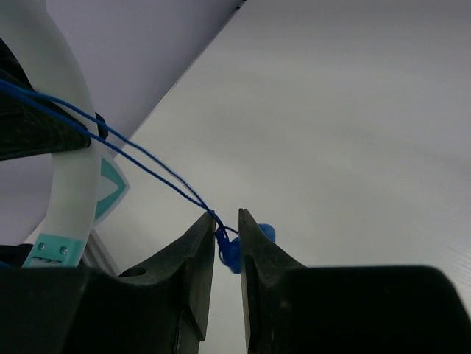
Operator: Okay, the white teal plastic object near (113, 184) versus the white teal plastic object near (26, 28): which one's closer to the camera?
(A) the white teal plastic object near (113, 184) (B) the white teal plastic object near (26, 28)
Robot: B
